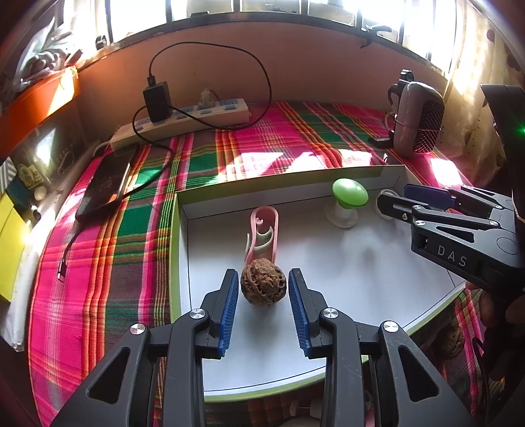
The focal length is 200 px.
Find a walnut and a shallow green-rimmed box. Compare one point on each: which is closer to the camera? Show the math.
Walnut: pixel (263, 282), depth ≈ 11.5 cm
Shallow green-rimmed box: pixel (365, 269), depth ≈ 14.7 cm
Compare the depths: 11.5 < 14.7
Closer to the camera: walnut
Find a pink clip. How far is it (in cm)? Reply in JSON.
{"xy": [265, 217], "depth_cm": 15.9}
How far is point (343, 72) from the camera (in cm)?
35.2
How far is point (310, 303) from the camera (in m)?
0.084
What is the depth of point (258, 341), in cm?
11.6
